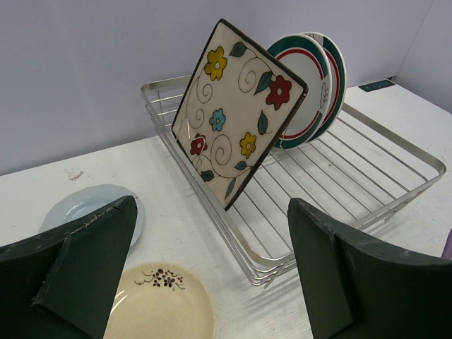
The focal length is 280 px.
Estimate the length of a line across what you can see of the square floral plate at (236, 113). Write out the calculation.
Real size ≈ 22.2 cm
Edge pixels: (185, 171), (267, 52)
Size in the image = √((267 − 185)² + (171 − 52)²) = 145 px
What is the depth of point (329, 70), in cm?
41.6
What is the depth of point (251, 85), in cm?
36.9
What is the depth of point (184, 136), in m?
0.483
